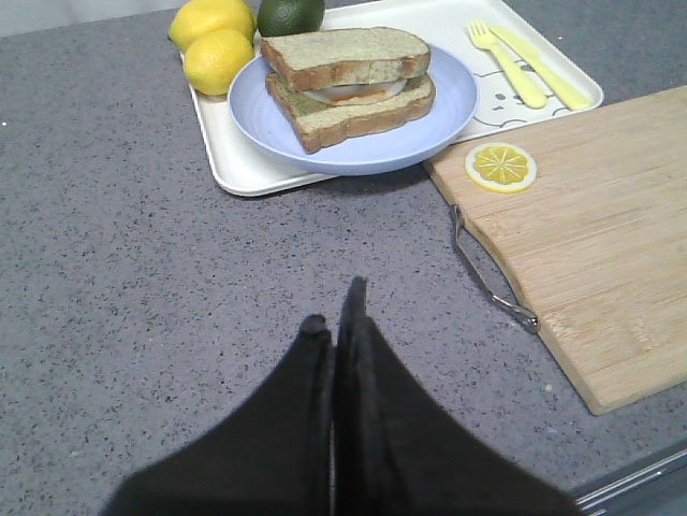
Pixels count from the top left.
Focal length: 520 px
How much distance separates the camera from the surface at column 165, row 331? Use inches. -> about 14.1 in
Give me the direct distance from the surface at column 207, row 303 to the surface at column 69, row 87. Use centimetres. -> about 32.4 cm
